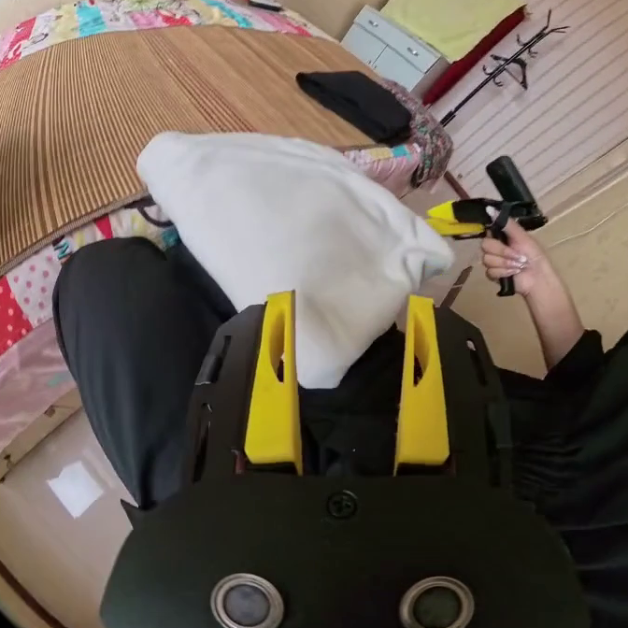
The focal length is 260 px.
**Let me know the depth of the spot at (248, 509). (Unit: inches)**
About 1.9in.

**the depth at the spot at (155, 356), in inches?**
About 9.4in.

**For this image, determine the depth of the spot at (191, 95). (Unit: inches)**
About 19.4in.

**What's the range from the camera to the spot at (398, 107), in inches?**
About 32.0in.

**Estimate depth: the spot at (225, 310). (Unit: inches)**
About 12.4in.

